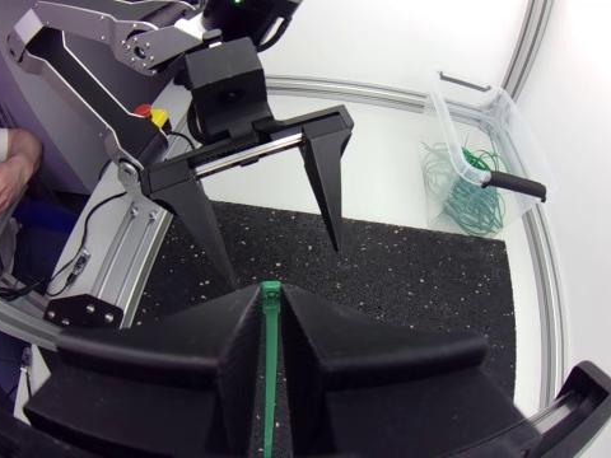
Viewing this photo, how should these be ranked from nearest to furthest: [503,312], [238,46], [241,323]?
[241,323] < [238,46] < [503,312]

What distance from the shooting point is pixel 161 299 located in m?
0.376

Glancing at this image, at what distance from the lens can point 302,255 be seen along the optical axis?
1.389 ft

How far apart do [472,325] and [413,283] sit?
12.0cm

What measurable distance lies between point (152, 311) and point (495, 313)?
20.63 inches

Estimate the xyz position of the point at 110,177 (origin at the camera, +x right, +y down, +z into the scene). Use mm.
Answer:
(-416, -108, 512)

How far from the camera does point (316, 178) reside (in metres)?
0.191

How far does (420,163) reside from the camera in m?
0.549

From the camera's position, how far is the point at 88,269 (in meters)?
0.401

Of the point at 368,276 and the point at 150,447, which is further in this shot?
the point at 368,276

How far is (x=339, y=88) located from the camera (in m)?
0.632

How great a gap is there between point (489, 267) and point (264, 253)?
375 mm

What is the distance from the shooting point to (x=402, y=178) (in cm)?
52.3

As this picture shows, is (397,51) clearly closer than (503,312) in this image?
No

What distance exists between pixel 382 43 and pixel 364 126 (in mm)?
204

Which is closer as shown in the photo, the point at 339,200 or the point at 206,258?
the point at 339,200

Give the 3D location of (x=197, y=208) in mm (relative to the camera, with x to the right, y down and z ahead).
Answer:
(-68, -13, 174)

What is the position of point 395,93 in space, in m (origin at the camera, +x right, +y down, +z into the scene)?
(0.225, -0.323, 0.624)

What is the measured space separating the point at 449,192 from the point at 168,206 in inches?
14.53

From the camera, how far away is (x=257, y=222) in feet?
1.483

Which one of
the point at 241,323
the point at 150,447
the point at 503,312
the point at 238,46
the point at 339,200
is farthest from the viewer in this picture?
the point at 503,312

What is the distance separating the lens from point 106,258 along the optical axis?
0.378 meters

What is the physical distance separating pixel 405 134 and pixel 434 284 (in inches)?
13.79
